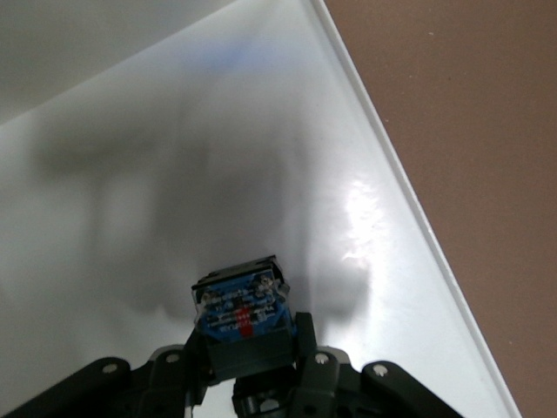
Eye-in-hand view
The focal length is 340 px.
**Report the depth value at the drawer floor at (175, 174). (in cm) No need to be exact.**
About 17 centimeters.

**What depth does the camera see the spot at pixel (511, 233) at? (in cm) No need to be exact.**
About 23 centimeters.

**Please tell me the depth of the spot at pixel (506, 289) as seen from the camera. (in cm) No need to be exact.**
About 23 centimeters.

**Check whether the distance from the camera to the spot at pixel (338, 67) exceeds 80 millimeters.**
Yes.

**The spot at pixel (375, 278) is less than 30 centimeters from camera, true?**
Yes.

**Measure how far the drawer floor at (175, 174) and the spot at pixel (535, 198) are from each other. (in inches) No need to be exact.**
About 9 inches.

